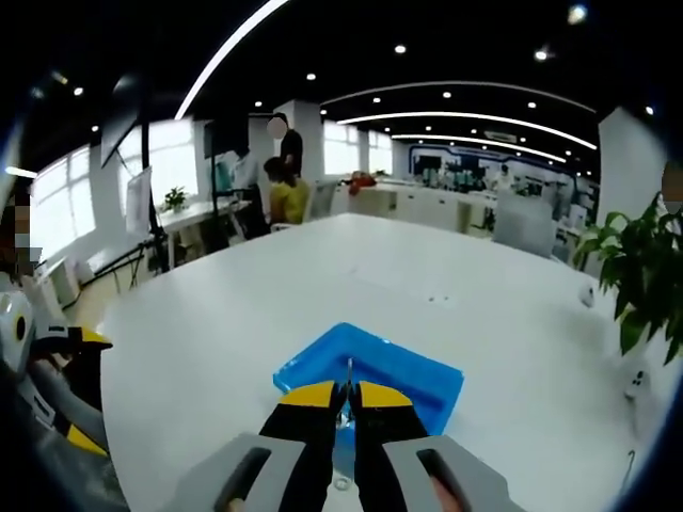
Tell me the distance from the viewpoint to the spot at pixel <374, 114>.
approximately 4.14m

Which one is deeper in the image, the spot at pixel <312, 147> or the spot at pixel <176, 372>?
the spot at pixel <312, 147>

How far away does the spot at pixel <323, 189> sit from the point where this was shot?
approximately 1.76m

Depth of the spot at pixel <280, 387> from the viewer?
approximately 0.20m

What's the 3D distance the spot at pixel <312, 147> to the spot at pixel <406, 176>?
approximately 2.58m

Estimate depth: the spot at pixel <406, 176>.
approximately 5.16m

What is the direct line distance between the spot at pixel <323, 189> and the spot at pixel <370, 137>?
approximately 4.35m

